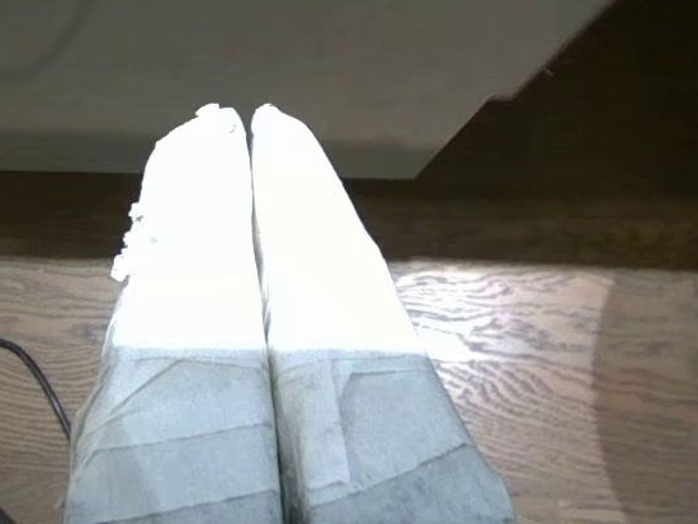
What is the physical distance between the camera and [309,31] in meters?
0.491

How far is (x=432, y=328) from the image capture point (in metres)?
0.898

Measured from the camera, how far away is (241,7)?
0.453 metres

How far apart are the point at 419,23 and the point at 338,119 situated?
0.188 metres

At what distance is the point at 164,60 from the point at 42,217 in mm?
396

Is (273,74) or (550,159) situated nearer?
(273,74)

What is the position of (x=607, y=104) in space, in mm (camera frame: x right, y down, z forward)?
(282, -178, 981)

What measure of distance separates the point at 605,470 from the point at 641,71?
0.438 m

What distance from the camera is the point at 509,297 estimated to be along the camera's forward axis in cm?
91.9

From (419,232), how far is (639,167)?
10.09 inches

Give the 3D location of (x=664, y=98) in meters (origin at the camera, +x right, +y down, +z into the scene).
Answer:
(0.344, -0.186, 0.994)

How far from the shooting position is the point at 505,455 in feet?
2.914

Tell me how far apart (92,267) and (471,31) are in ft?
1.672

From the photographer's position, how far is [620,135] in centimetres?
97.6

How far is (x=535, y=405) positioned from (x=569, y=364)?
0.056 metres

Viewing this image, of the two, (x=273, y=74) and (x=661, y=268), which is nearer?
(x=273, y=74)

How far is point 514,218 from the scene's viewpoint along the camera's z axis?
93.7 centimetres

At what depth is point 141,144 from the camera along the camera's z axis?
72.2 cm

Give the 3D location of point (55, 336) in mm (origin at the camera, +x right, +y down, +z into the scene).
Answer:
(-305, 80, 831)

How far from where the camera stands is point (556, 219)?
0.945m
